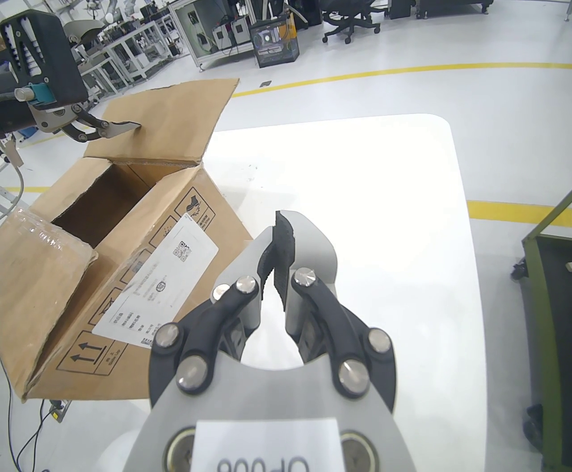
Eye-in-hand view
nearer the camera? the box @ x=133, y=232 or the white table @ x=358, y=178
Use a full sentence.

When the box @ x=133, y=232 and the white table @ x=358, y=178 are compared by distance to the camera, the closer is the box.

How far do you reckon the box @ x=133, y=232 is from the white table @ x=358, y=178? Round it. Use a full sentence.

The vector from the box @ x=133, y=232 to the white table @ x=358, y=178 has a length of 0.3 metres.

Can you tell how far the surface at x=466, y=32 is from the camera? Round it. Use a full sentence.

The camera is separated from the surface at x=466, y=32 by 1.7 metres.

